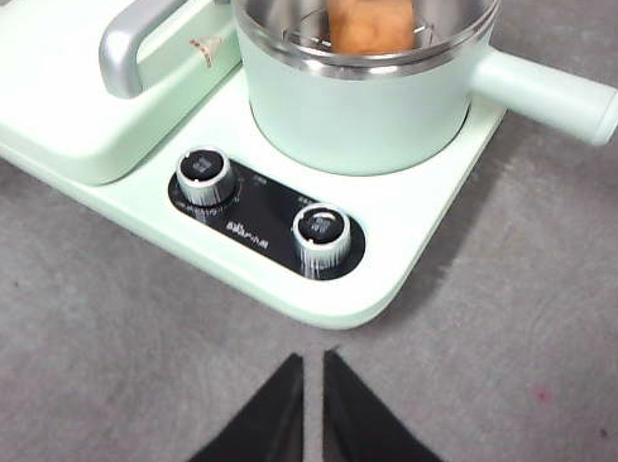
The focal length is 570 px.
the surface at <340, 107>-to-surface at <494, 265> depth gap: 0.071 meters
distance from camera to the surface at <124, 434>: 0.335 meters
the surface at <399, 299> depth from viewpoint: 0.378 meters
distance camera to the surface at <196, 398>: 0.346 meters
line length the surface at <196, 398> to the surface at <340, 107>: 0.193 meters
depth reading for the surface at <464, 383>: 0.345 meters
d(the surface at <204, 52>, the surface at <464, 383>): 0.276 meters
